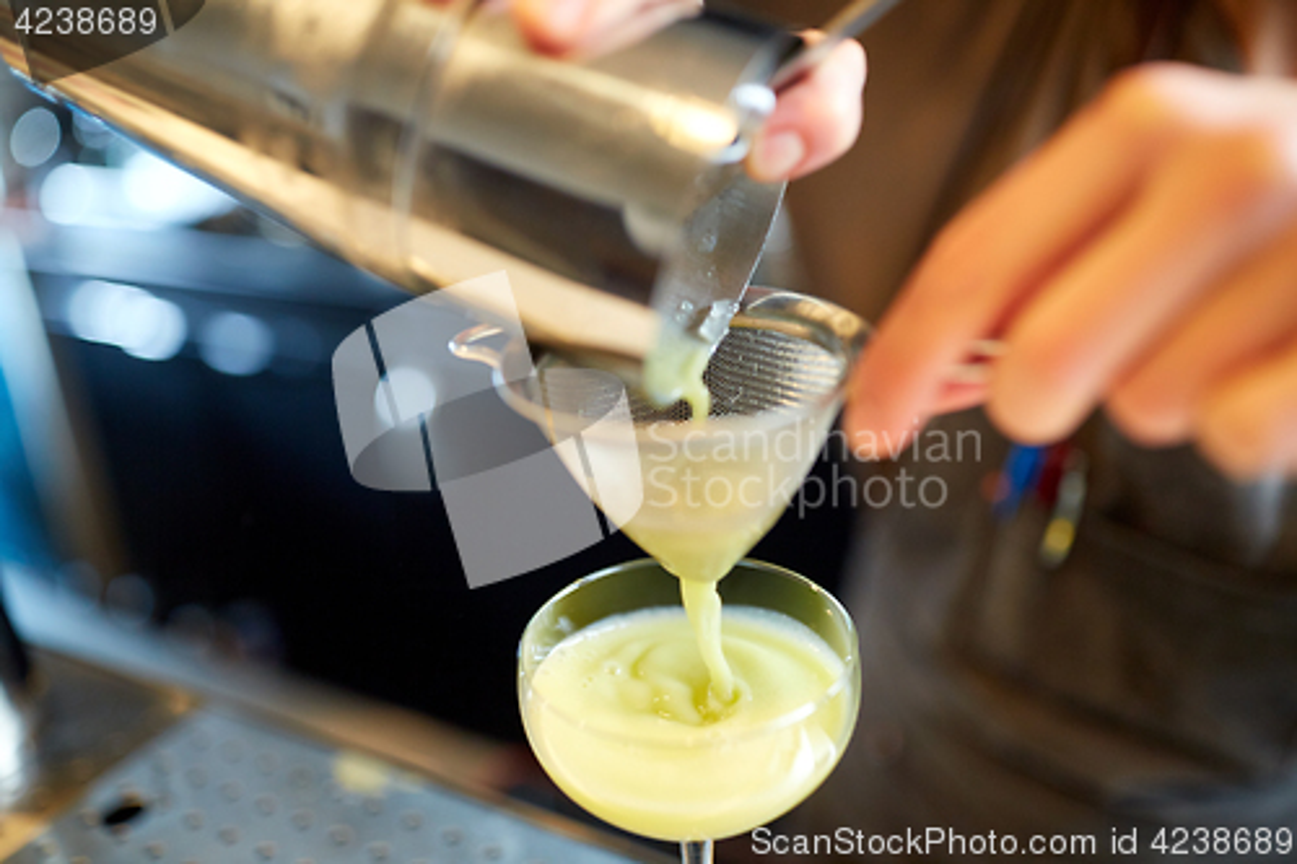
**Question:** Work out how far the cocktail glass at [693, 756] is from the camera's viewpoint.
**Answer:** The camera depth at the cocktail glass at [693, 756] is 36.8 cm.

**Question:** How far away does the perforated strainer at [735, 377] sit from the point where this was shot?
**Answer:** As far as I can tell, the perforated strainer at [735, 377] is 41.3 cm from the camera.

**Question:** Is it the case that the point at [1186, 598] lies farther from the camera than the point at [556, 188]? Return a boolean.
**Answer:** true

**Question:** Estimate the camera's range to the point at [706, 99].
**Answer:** The range from the camera to the point at [706, 99] is 30.3 cm.

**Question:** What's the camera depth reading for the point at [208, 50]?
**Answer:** In this image, the depth of the point at [208, 50] is roughly 32.7 cm.

